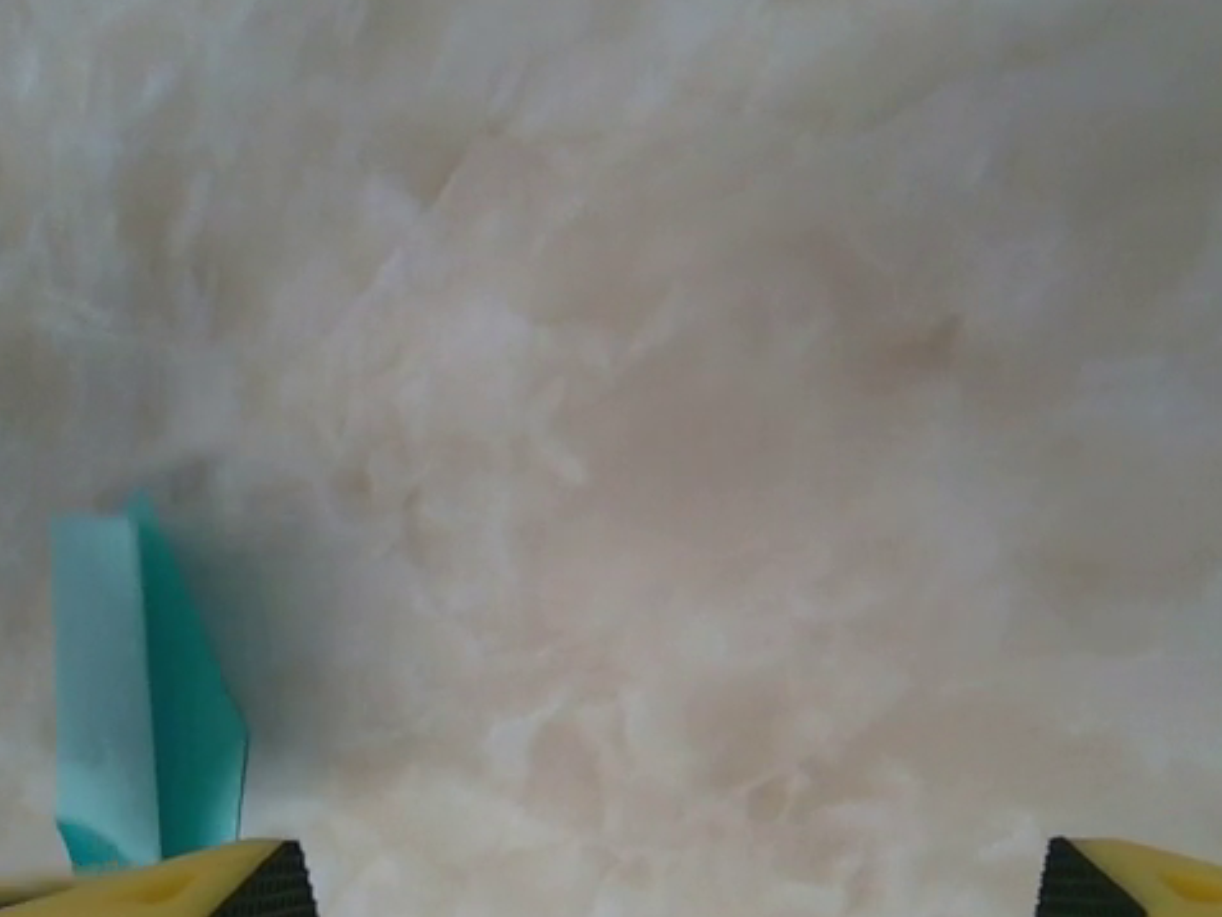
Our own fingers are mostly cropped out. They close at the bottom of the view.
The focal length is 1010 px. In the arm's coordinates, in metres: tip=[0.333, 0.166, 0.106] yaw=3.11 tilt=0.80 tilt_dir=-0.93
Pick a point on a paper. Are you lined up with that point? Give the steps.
Paper: at (149, 726)
Going straight down, the gripper lands at: (979, 778)
Gap right in the picture: about -0.236 m
Gap up in the picture: about 0.003 m
Picture right, in the arm's axes = (cos(yaw), sin(yaw)) = (cos(3.11), sin(3.11)) = (-1.000, 0.032)
Picture up, in the arm's axes = (-sin(yaw), cos(yaw)) = (-0.032, -1.000)
Move = gap right * picture right + gap up * picture up = -0.236 * (-1.000, 0.032) + 0.003 * (-0.032, -1.000) = (0.236, -0.011) m
New position = tip + move = (0.333, 0.166) + (0.236, -0.011) = (0.569, 0.155) m
Length of the move = sqrt(0.236^2 + (-0.011)^2) = 0.236 m
Lined up (within 0.02 m)? 0.236 >= 0.02, so no
